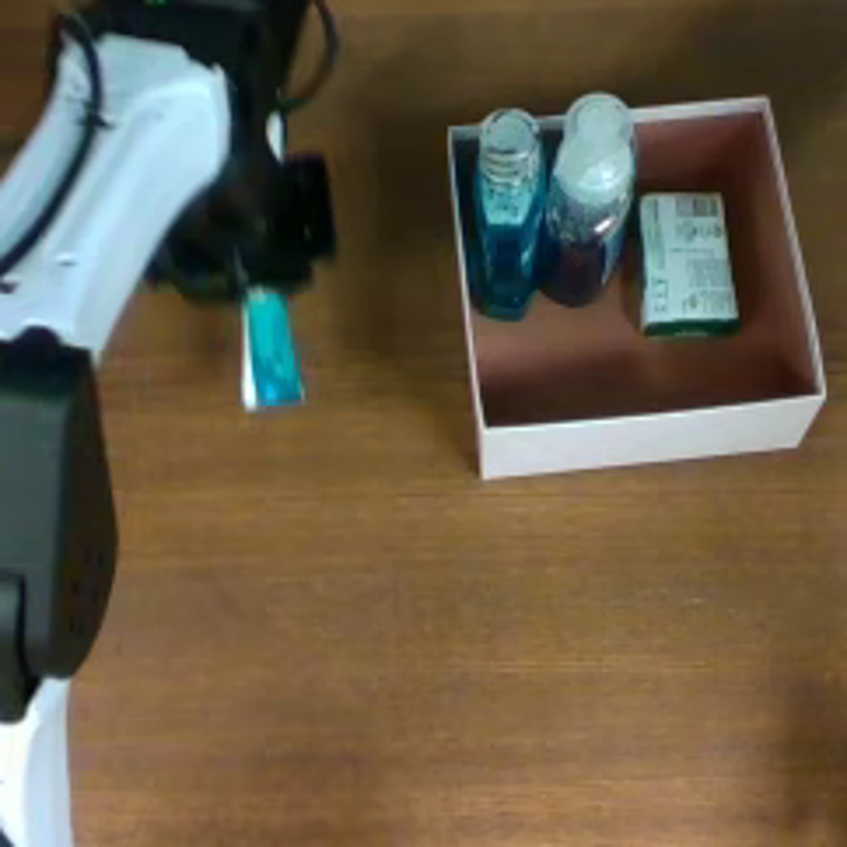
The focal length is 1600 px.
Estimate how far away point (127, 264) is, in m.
0.60
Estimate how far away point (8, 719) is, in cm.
54.7
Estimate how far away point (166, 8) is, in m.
0.66
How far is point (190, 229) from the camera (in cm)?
79.4
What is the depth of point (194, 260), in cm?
82.2
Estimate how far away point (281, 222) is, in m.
0.82
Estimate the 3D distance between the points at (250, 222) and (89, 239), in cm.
23.0
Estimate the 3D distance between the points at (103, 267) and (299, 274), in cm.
27.4
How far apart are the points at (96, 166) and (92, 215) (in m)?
0.03
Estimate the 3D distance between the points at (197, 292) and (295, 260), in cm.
5.6
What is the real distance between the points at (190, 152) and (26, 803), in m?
0.26
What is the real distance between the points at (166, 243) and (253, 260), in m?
0.05
